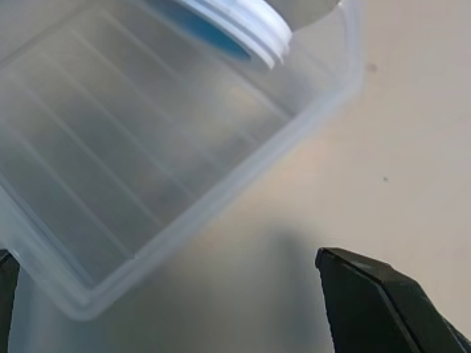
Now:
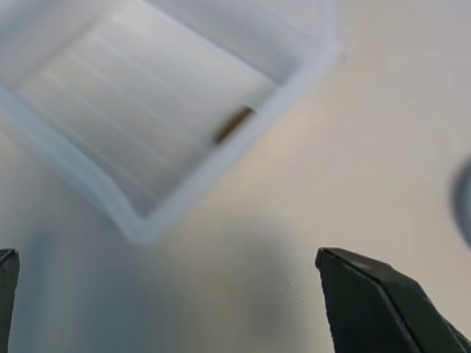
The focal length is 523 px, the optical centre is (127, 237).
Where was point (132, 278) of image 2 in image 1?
[116, 320]
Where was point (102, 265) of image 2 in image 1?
[82, 304]
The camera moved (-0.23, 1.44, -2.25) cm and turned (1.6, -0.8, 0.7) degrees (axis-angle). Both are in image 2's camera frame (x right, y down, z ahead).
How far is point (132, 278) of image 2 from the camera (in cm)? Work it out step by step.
Same point in image 1: (116, 320)
Lens distortion: small
Without the rotation = (116, 320) rotated by (-1.6, 0.8, -0.7) degrees = (124, 335)
Parallax in y = 335 - 278 = 57 px
Pixels from centre = 335 - 237 = 98 px
Depth = (focal length * move down - pixels from centre * move ahead) / parallax = (523 * 1.44 - 98 * (-2.25)) / 57 = (753.12 - (-220.5)) / 57 = 973.62 / 57 = 17.1 cm
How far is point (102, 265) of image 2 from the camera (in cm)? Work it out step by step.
Same point in image 1: (82, 304)
Lens distortion: small
Without the rotation = (82, 304) rotated by (-1.6, 0.8, -0.7) degrees = (90, 319)
Parallax in y = 319 - 265 = 54 px
Pixels from centre = 319 - 237 = 82 px
Depth = (focal length * move down - pixels from centre * move ahead) / parallax = (523 * 1.44 - 82 * (-2.25)) / 54 = (753.12 - (-184.5)) / 54 = 937.62 / 54 = 17.4 cm
